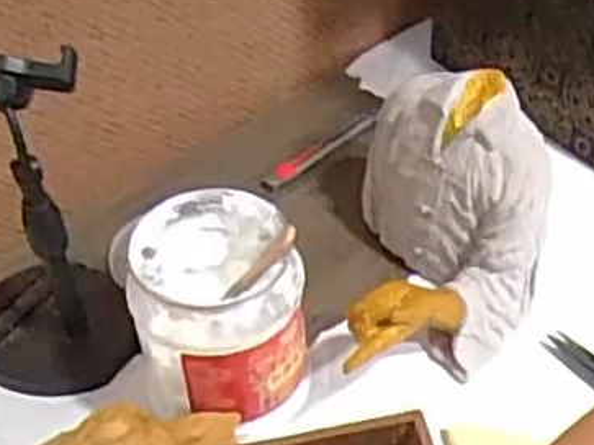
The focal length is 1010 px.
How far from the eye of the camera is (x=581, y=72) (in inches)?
32.87

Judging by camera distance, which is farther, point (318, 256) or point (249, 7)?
point (249, 7)

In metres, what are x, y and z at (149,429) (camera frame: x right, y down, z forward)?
(-0.093, 0.131, 0.639)

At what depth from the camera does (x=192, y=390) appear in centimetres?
65.1

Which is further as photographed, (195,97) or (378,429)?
(195,97)

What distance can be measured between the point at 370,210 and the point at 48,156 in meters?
0.280

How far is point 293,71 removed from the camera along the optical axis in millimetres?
998

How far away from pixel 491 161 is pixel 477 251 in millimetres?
69

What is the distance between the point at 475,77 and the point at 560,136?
0.645 feet

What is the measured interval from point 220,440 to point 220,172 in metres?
0.372

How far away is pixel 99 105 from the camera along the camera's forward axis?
0.889 m

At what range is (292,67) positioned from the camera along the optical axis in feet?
3.273

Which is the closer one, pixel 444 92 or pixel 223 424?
pixel 223 424

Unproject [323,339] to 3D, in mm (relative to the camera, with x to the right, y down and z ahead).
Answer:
(20, 89, 767)

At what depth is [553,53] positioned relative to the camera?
2.794 ft

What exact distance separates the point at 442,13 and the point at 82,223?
0.390 metres

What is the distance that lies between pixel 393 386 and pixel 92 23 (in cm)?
39.2

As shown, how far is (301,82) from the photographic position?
3.294ft

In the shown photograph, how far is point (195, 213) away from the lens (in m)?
0.690

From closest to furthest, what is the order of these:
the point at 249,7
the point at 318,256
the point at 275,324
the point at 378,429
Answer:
the point at 378,429, the point at 275,324, the point at 318,256, the point at 249,7

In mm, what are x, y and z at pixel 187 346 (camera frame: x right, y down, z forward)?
(-67, 76, 624)

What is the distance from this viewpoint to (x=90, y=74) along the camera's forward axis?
2.873 feet

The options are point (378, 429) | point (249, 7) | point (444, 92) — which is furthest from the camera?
point (249, 7)
